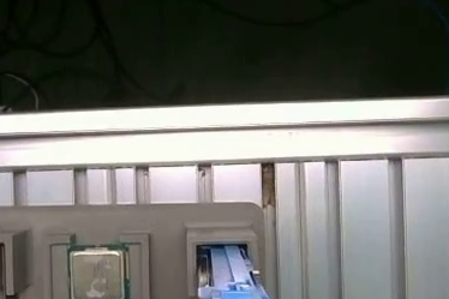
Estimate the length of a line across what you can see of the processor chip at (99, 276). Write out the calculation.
True size ~ 3.4 cm
Edges: (70, 276), (126, 276)
Size in pixels = 126 - 70 = 56 px
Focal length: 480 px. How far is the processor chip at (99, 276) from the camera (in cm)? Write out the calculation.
Depth = focal length * true size / size in pixels = 480 * 3.4 / 56 = 29.1 cm
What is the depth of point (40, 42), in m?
1.15
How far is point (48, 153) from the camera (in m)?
0.30
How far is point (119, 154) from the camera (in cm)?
30.2
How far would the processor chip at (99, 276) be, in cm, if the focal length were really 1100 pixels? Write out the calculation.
Depth = focal length * true size / size in pixels = 1100 * 3.4 / 56 = 66.8 cm
